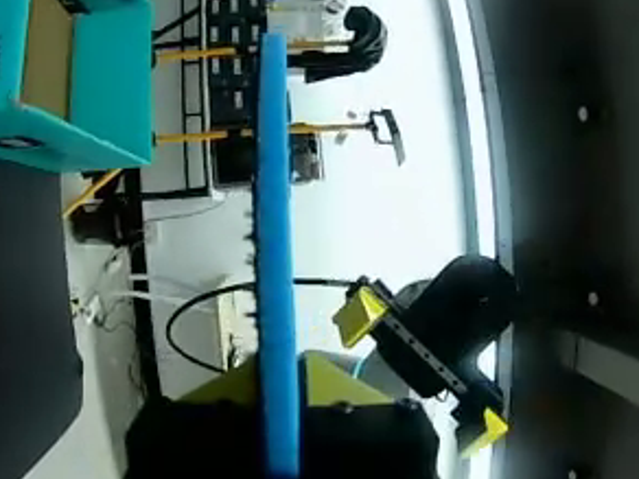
<question>the depth at point (198, 75)?</question>
<answer>About 2.75 metres.</answer>
<question>Distance of point (353, 25) from the lens?</question>
<answer>About 2.41 metres.</answer>
<question>Where along the depth axis is point (316, 195), counting from the camera?</question>
<answer>About 3.18 metres.</answer>
<question>Tell me the distance from the viewpoint to point (379, 5).</question>
<answer>About 3.21 metres.</answer>
<question>So which is further, point (556, 399) or point (226, 29)?</question>
<answer>Point (556, 399).</answer>
<question>Work out how far point (86, 202) is from the camera's viewpoint.</question>
<answer>About 2.31 metres.</answer>
<question>How far is point (226, 29) away from point (379, 5)?</question>
<answer>About 1.31 metres.</answer>
